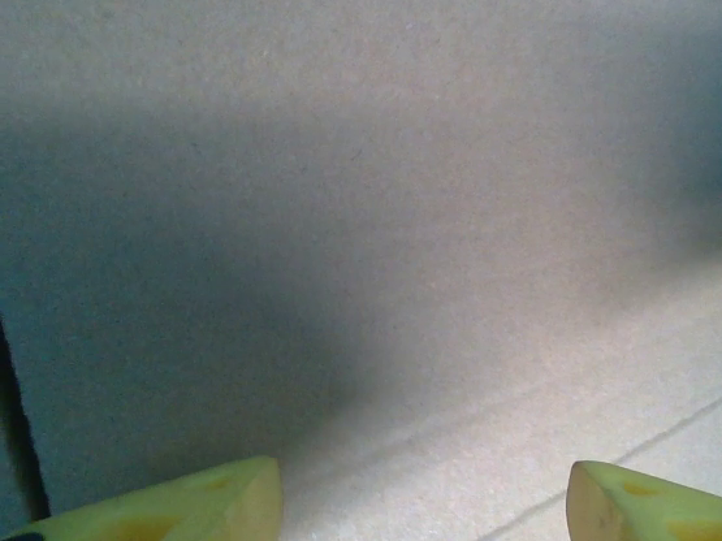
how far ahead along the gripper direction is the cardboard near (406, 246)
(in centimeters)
4.4
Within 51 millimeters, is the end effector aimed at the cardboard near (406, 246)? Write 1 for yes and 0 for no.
1
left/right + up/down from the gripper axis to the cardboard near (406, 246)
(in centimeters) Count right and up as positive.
[-0.4, 3.0]
